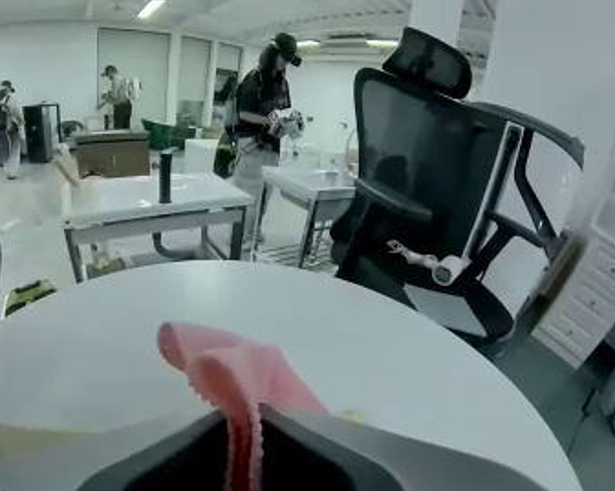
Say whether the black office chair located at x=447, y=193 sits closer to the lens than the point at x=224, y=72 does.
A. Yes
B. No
A
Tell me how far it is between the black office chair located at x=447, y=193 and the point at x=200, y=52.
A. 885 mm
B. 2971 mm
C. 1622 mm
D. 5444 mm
D
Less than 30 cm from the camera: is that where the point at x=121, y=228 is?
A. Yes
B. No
B
